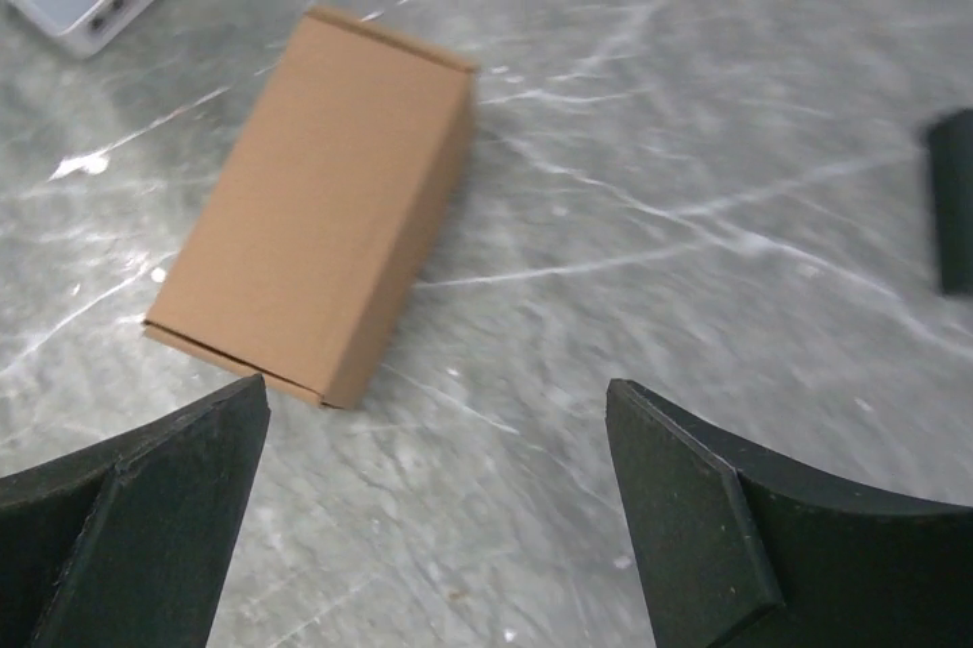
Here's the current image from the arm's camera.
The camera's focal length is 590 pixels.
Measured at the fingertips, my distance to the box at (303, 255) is 14.8cm.
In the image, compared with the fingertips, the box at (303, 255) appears higher.
